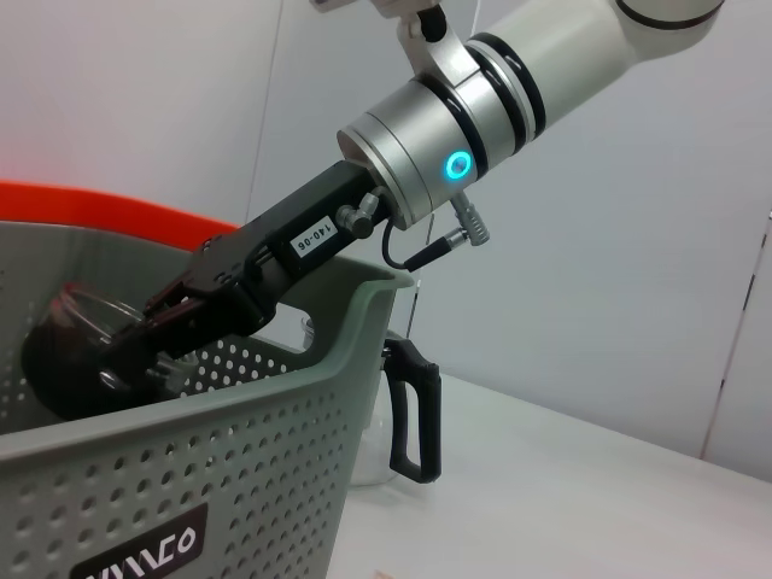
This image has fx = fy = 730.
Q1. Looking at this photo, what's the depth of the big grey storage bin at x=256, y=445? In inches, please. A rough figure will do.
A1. 11

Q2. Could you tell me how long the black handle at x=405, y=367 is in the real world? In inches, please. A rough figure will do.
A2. 4

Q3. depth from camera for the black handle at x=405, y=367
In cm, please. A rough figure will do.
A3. 55

